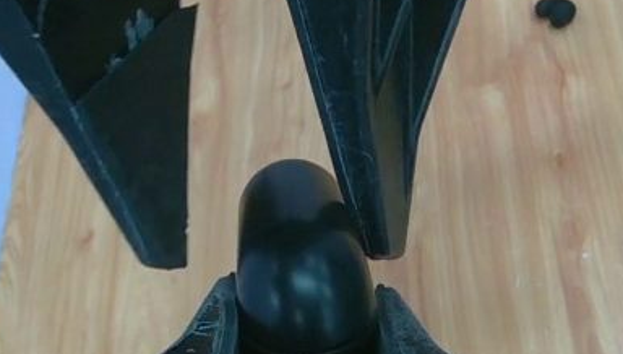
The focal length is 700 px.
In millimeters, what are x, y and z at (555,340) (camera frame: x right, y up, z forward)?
(136, -91, 383)

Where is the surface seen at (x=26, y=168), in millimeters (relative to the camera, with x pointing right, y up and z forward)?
(-246, 7, 612)

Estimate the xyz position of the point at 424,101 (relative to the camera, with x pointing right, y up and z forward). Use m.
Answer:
(0.025, 0.017, 0.158)

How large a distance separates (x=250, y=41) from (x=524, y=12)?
0.21 m

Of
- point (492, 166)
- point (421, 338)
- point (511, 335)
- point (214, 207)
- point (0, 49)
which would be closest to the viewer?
point (421, 338)

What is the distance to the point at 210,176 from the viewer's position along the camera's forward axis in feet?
1.74

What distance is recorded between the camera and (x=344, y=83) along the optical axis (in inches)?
4.93

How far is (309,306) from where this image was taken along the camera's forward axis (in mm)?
114

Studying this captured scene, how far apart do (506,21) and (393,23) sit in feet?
1.24

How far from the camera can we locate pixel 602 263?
0.39 meters

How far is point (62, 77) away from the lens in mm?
142

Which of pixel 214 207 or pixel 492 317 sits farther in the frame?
pixel 214 207

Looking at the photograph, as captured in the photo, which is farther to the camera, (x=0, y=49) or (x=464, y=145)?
(x=464, y=145)

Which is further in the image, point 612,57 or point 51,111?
point 612,57

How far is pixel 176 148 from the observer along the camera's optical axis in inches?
6.99

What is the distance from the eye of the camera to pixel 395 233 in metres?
0.14

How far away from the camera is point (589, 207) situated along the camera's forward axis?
410mm

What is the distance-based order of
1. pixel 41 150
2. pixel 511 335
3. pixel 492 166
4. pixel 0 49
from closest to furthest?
pixel 0 49 < pixel 511 335 < pixel 492 166 < pixel 41 150

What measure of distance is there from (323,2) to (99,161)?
63mm

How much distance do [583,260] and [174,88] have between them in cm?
29.8

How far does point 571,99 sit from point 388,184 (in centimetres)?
34.5

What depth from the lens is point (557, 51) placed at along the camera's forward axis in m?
0.46

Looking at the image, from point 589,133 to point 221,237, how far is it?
0.26 meters
